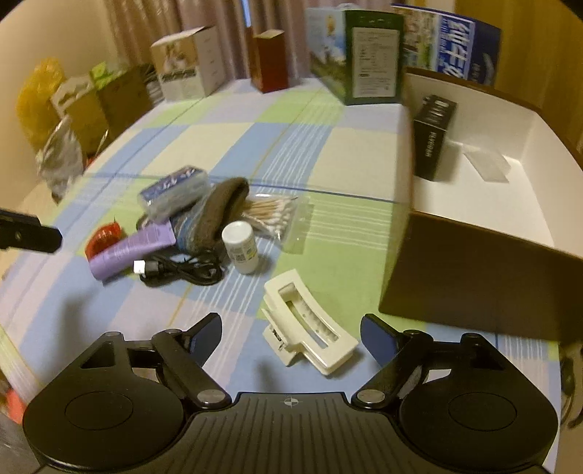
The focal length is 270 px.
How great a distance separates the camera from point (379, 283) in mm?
239

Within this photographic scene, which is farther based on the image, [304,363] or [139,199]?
[139,199]

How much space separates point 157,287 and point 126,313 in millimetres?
44

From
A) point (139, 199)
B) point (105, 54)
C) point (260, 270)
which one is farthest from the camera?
point (105, 54)

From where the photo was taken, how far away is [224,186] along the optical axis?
271 millimetres

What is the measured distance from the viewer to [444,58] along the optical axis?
14.52 inches

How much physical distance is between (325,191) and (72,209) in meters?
0.442

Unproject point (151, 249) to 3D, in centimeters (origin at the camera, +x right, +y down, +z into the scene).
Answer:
(-14.7, -0.4, 26.4)

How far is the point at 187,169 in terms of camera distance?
0.311 meters

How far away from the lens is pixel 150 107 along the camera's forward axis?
119.4cm

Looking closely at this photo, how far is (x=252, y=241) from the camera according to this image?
0.235 meters

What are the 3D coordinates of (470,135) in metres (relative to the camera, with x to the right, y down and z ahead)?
(0.298, -0.194, 0.349)

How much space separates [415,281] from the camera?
0.556 ft

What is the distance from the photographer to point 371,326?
0.400 ft

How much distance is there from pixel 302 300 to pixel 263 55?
0.532m

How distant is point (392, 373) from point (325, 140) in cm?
38.7

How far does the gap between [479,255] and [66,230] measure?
527 millimetres

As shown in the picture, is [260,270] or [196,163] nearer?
[260,270]

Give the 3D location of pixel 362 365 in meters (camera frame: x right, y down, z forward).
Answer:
(0.056, 0.087, 0.194)

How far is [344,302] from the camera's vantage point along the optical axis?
9.09 inches

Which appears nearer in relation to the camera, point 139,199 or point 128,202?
point 139,199

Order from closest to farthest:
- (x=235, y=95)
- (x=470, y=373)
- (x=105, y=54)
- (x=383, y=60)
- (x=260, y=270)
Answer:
(x=470, y=373), (x=260, y=270), (x=383, y=60), (x=235, y=95), (x=105, y=54)

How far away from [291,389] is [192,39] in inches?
27.03
